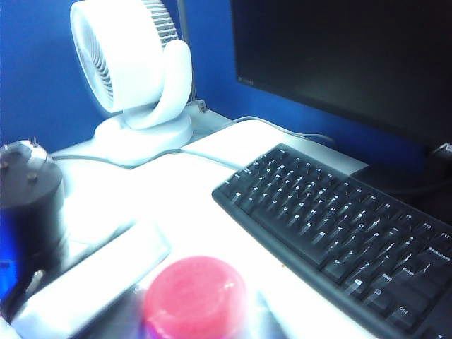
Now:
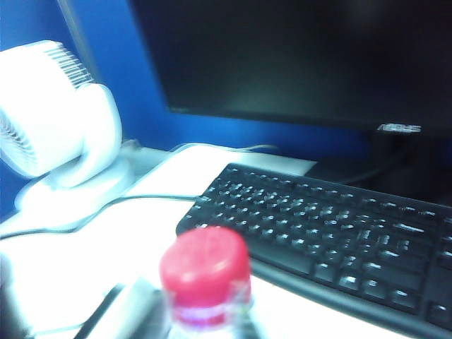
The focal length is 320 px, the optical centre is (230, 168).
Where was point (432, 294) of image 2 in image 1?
[434, 321]
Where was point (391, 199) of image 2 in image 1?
[429, 221]
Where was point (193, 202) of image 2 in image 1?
[235, 170]
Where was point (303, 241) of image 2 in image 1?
[324, 234]
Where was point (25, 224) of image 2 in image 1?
[93, 152]
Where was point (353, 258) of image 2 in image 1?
[367, 263]
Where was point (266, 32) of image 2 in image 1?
[344, 22]
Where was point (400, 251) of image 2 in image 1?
[417, 271]
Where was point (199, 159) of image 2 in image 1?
[254, 133]
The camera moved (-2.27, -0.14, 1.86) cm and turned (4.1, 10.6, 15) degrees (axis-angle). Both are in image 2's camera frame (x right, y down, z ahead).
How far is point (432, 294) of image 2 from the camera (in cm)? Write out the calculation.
In image 1: (434, 321)
Lens distortion: small
Corrected for the turn = (434, 321) rotated by (-4.1, -10.6, -15) degrees = (396, 285)
Parallax in x = 396 - 432 = -36 px
Pixels from centre = 396 - 230 = 166 px
Depth = (focal length * move right - pixels from centre * move ahead) / parallax = (320 * (-2.27) - 166 * 1.86) / (-36) = (-726.4 - 308.76) / (-36) = -1035.16 / (-36) = 28.8 cm
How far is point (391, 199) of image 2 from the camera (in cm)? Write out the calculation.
In image 1: (429, 221)
Lens distortion: small
Corrected for the turn = (429, 221) rotated by (-4.1, -10.6, -15) degrees = (365, 197)
Parallax in x = 365 - 391 = -26 px
Pixels from centre = 365 - 230 = 135 px
Depth = (focal length * move right - pixels from centre * move ahead) / parallax = (320 * (-2.27) - 135 * 1.86) / (-26) = (-726.4 - 251.1) / (-26) = -977.5 / (-26) = 37.6 cm
